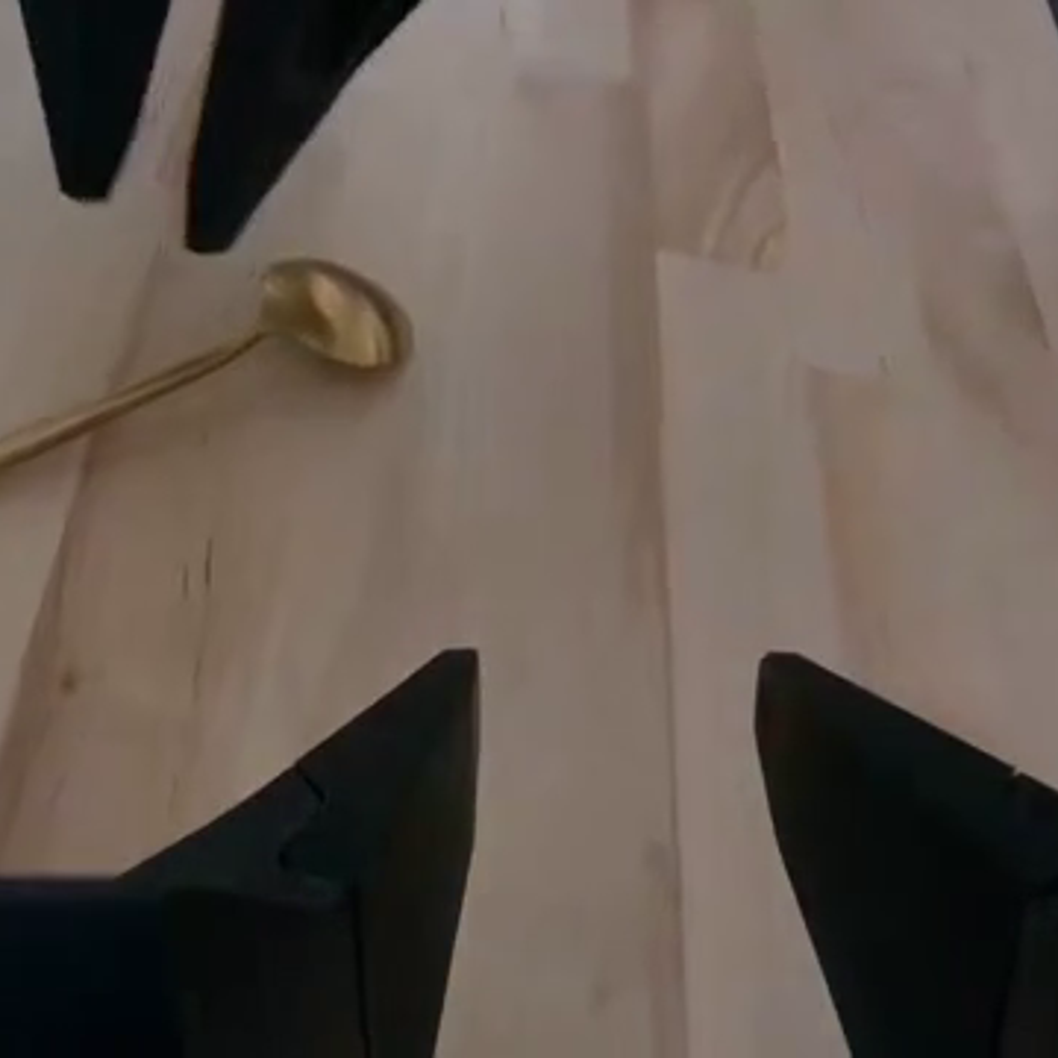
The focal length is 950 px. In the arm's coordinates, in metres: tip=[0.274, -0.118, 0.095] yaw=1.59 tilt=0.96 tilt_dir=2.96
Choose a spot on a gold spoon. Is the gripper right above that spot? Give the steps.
Gold spoon: at (42, 439)
Where the gripper would land: (463, 896)
Offset right in the picture ≈ -0.101 m
Offset up in the picture ≈ 0.092 m
Picture right, in the arm's axes = (cos(yaw), sin(yaw)) = (cos(1.59), sin(1.59)) = (-0.019, 1.000)
Picture up, in the arm's axes = (-sin(yaw), cos(yaw)) = (-1.000, -0.019)
Move = offset right × picture right + offset up × picture up = -0.101 × (-0.019, 1.000) + 0.092 × (-1.000, -0.019) = (-0.090, -0.103) m
Goal = tip + move = (0.274, -0.118) + (-0.090, -0.103) = (0.184, -0.221) m
Length of the move = √((-0.090)² + (-0.103)²) = 0.137 m
Lined up (within 0.02 m)? 0.137 ≥ 0.02, so no
